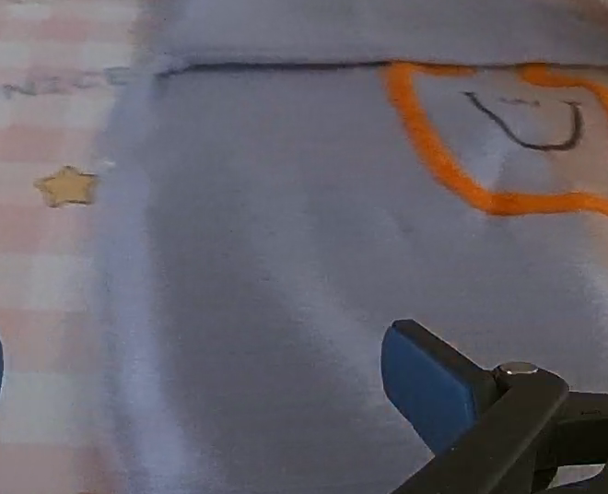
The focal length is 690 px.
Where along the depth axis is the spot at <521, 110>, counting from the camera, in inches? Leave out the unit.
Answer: 13.2
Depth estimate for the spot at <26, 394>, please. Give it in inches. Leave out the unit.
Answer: 7.9
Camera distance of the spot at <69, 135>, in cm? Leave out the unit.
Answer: 28.9
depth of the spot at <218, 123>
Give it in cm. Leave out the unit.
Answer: 29.6
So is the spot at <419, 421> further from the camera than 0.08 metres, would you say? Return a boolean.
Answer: True
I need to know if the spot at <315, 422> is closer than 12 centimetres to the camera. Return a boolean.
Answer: False
